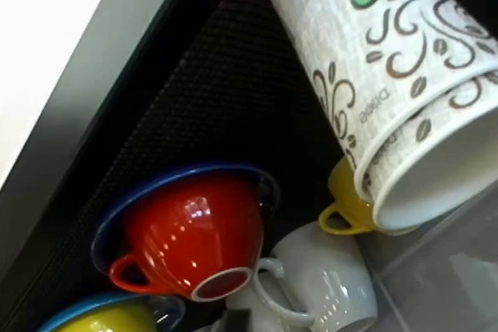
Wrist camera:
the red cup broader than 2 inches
yes
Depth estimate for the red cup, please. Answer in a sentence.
The red cup sits 15.0 inches from the camera.
